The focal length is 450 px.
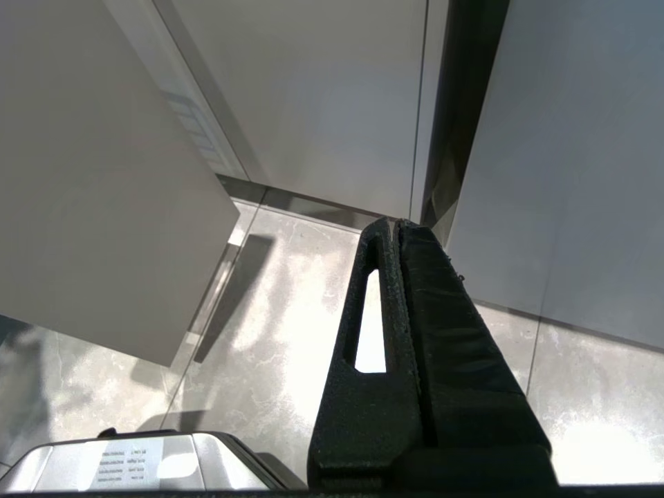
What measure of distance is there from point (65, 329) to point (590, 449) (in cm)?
81.7

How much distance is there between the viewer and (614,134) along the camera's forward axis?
0.352 m

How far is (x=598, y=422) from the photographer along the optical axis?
0.753m

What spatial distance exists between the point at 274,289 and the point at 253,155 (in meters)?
0.260

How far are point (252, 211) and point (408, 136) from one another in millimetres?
455

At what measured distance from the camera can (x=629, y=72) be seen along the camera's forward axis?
0.298 m

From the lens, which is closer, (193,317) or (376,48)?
(376,48)

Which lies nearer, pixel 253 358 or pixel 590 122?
pixel 590 122

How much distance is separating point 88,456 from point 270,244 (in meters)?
0.470

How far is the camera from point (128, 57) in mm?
493

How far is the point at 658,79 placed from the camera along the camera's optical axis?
0.293 m

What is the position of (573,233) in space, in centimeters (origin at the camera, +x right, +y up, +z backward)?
(28.2, 1.9, -50.2)

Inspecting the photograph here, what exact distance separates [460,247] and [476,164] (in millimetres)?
209

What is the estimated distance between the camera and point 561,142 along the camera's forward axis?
383 millimetres

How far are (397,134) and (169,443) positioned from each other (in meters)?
0.487

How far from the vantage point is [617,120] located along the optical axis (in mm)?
338

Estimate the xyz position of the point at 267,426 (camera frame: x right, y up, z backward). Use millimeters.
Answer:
(-109, -307, -785)

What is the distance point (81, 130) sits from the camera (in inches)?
18.33

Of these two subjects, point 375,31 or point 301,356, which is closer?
point 375,31

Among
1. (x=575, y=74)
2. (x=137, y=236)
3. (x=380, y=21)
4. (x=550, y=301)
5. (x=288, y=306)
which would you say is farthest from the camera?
(x=288, y=306)

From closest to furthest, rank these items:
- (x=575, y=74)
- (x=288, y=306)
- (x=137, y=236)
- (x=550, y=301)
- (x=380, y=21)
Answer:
(x=575, y=74) → (x=380, y=21) → (x=137, y=236) → (x=550, y=301) → (x=288, y=306)

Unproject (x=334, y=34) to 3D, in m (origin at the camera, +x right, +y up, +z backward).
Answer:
(0.004, 0.228, -0.474)

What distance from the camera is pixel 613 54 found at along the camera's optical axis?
29.2cm
